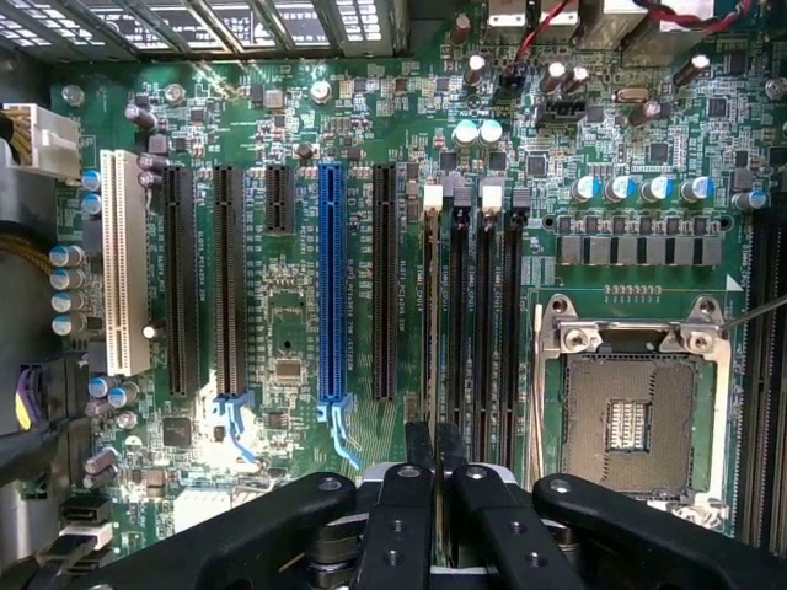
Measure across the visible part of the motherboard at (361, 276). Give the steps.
True size ≈ 26.5 cm
Edges: (60, 286), (749, 264)
Size in pixels = √((749 − 60)² + (286 − 264)²) = 689 px
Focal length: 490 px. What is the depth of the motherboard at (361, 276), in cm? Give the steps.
Distance from the camera = focal length × true size / size in pixels = 490 × 26.5 / 689 = 18.8 cm
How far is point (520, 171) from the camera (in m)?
0.183
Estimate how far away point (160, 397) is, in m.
0.198
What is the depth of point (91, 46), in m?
0.175
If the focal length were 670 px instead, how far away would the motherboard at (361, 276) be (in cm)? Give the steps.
Distance from the camera = focal length × true size / size in pixels = 670 × 26.5 / 689 = 25.8 cm
